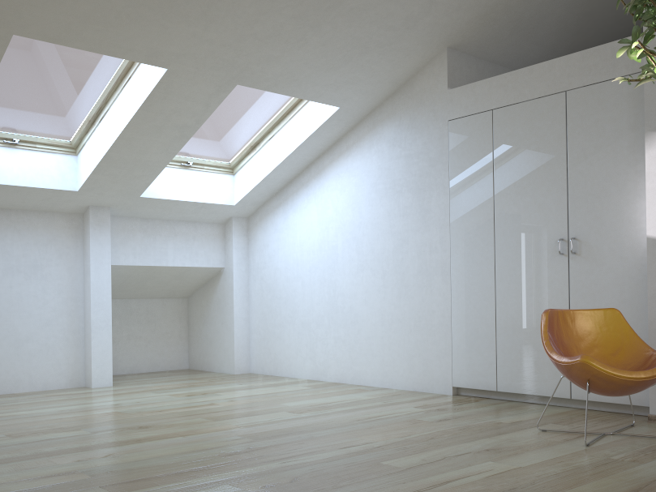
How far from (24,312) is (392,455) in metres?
4.36

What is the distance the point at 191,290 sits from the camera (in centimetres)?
843

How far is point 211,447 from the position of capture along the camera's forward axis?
391 centimetres

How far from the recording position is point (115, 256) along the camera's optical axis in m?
7.24

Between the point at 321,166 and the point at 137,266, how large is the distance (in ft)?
6.96

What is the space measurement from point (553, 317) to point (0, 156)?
471cm

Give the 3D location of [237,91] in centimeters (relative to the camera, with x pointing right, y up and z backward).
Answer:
(-80, 135, -652)

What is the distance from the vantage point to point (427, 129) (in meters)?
6.10

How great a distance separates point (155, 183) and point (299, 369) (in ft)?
7.60

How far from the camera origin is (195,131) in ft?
20.4

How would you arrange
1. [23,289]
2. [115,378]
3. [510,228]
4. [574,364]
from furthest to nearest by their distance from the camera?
[115,378]
[23,289]
[510,228]
[574,364]

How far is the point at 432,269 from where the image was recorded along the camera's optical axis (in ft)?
19.6

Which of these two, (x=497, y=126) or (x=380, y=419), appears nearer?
(x=380, y=419)

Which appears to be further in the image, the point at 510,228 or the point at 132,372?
the point at 132,372

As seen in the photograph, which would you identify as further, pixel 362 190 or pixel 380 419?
pixel 362 190

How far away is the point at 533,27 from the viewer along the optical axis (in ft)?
19.7

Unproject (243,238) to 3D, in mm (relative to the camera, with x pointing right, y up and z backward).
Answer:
(-923, 74, -8002)

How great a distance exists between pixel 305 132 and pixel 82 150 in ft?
6.52

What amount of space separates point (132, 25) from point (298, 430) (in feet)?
9.31

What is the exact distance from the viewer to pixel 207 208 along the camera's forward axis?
25.0 ft

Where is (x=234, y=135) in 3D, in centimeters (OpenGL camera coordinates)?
(-91, 107, -718)

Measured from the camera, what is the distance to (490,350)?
5.49m

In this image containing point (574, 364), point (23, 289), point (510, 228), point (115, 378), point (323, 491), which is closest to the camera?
point (323, 491)
